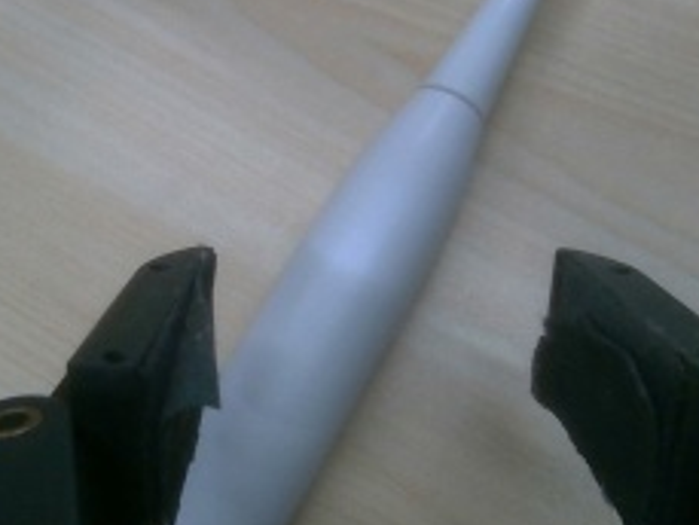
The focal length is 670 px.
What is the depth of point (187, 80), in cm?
16.4
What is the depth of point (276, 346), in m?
0.130
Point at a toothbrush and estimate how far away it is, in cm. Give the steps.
Pixel: (303, 361)
Edge pixels: (315, 220), (421, 287)
Apparent size = √((421 - 315)² + (287 - 220)²) = 125 px
Physical size ≈ 2.6 cm
Depth = focal length · physical size / apparent size = 670 · 2.6 / 125 = 13.9 cm
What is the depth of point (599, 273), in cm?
8.6
